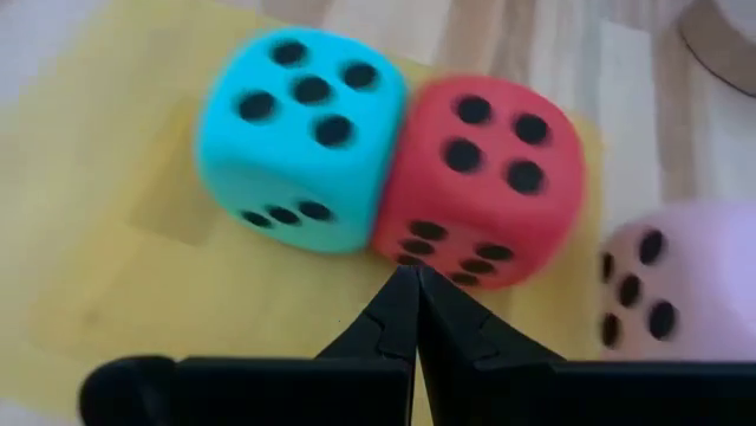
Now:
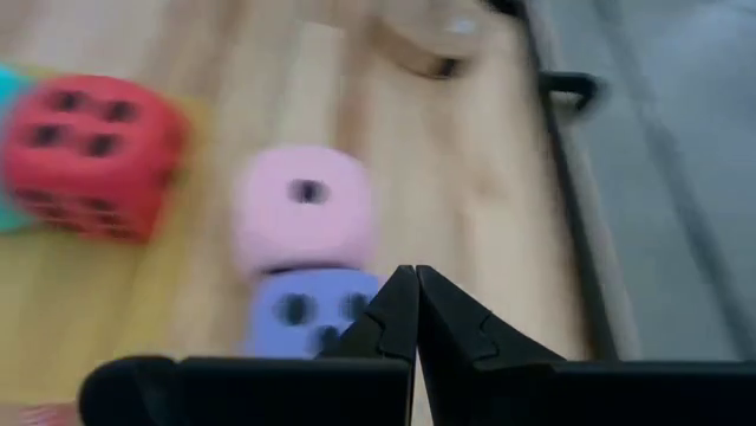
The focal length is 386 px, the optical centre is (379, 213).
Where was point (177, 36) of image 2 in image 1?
[468, 29]
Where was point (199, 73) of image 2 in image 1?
[496, 75]
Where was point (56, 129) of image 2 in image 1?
[467, 146]
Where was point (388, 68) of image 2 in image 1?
[712, 84]
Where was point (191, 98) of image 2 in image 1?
hidden
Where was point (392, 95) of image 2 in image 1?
[725, 121]
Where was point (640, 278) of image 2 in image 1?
out of view
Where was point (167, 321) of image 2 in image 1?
hidden
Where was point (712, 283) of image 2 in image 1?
out of view
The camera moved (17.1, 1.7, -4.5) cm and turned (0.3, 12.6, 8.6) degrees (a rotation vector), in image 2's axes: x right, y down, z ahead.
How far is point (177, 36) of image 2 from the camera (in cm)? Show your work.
Match in image 1: (468, 29)
Lens distortion: small
Corrected for the turn = (468, 29) rotated by (-0.3, -12.6, -8.6) degrees = (354, 30)
Shift in x = 354 - 177 = 177 px
Pixels from centre = 354 - 379 = -25 px
Depth = (focal length * move right - pixels from centre * move ahead) / shift = (386 * 17.1 - (-25) * (-4.5)) / 177 = (6600.6 - 112.5) / 177 = 6488.1 / 177 = 36.7 cm
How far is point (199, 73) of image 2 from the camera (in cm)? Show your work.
Match in image 1: (496, 75)
Lens distortion: small
Corrected for the turn = (496, 75) rotated by (-0.3, -12.6, -8.6) degrees = (387, 73)
Shift in x = 387 - 199 = 188 px
Pixels from centre = 387 - 379 = 8 px
Depth = (focal length * move right - pixels from centre * move ahead) / shift = (386 * 17.1 - 8 * (-4.5)) / 188 = (6600.6 - (-36)) / 188 = 6636.6 / 188 = 35.3 cm
